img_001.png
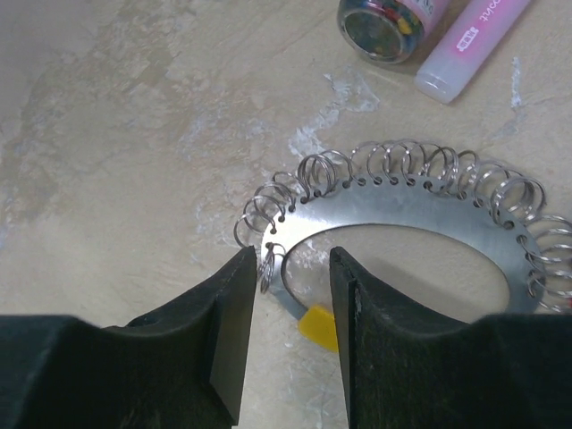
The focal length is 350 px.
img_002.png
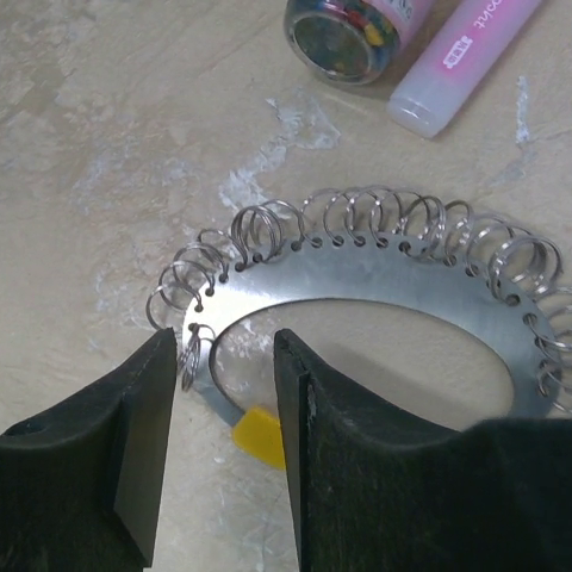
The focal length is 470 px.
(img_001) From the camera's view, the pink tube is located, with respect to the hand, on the right.
